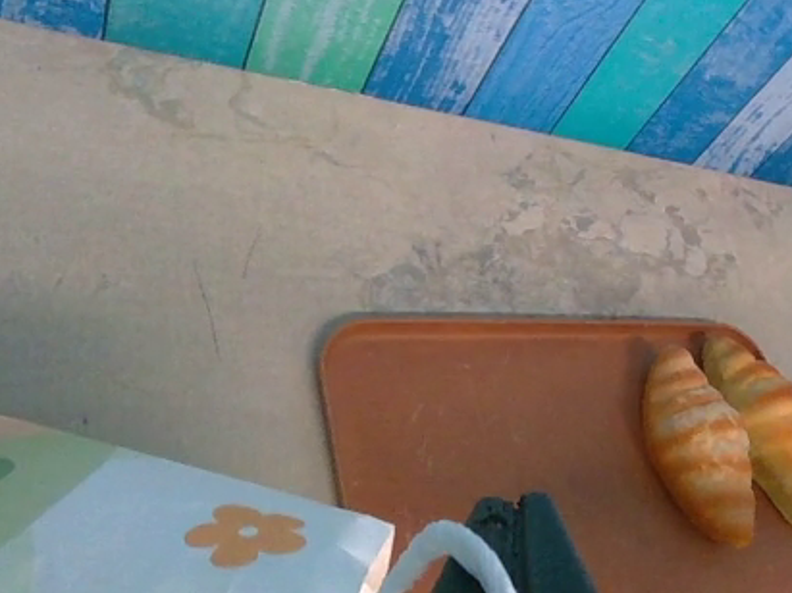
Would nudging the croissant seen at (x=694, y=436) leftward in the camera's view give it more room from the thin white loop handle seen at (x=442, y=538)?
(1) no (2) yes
(1) no
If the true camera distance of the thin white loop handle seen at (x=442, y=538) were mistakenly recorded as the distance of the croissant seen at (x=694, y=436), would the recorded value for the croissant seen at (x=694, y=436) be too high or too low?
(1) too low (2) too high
(1) too low
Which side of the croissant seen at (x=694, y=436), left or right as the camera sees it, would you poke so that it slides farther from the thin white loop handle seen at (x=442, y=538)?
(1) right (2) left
(2) left
